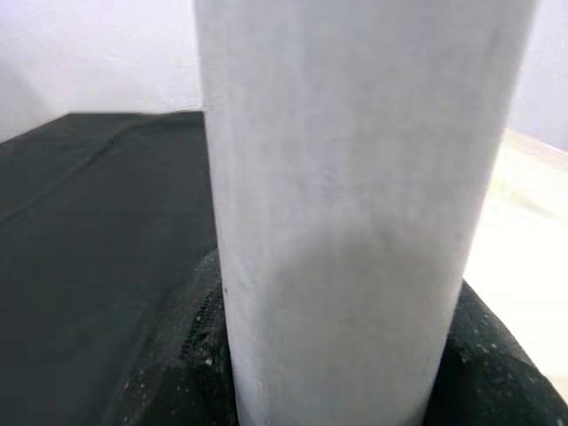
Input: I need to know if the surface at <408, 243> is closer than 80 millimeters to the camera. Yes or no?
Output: Yes.
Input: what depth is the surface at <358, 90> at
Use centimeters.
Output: Approximately 4.7 centimeters.
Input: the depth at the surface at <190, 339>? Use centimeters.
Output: Approximately 5.8 centimeters.
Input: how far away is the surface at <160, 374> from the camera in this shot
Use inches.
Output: Approximately 2.2 inches.
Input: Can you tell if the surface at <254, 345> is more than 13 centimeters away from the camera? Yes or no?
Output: No.
